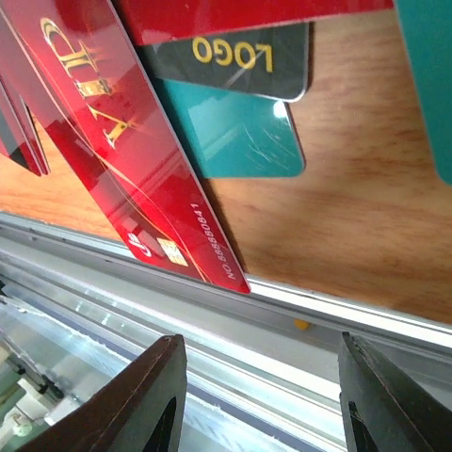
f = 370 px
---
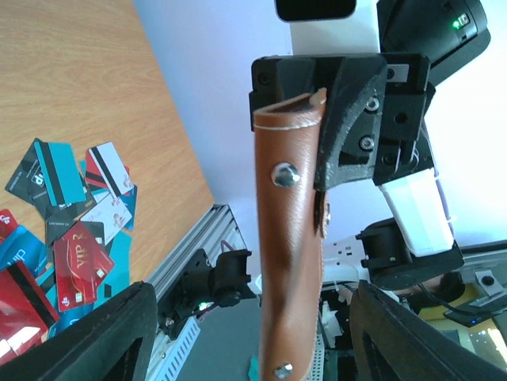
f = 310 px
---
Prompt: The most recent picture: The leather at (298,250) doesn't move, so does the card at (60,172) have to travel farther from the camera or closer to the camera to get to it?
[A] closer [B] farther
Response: [A]

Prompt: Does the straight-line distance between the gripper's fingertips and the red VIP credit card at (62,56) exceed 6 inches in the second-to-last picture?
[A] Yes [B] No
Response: [B]

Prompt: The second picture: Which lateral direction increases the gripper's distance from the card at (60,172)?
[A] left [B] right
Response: [B]

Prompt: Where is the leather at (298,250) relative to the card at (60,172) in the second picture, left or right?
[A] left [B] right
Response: [B]

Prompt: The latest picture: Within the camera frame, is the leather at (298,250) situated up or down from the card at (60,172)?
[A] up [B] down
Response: [B]

